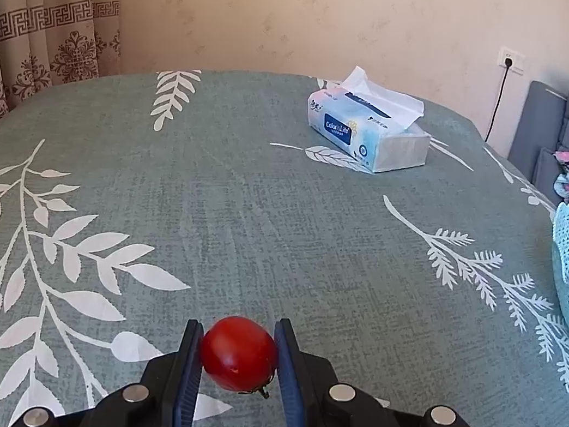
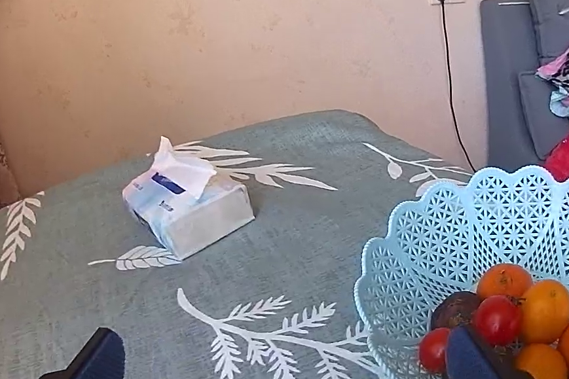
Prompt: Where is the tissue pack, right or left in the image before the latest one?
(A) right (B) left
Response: A

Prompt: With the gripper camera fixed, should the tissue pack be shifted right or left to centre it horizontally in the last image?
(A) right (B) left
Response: A

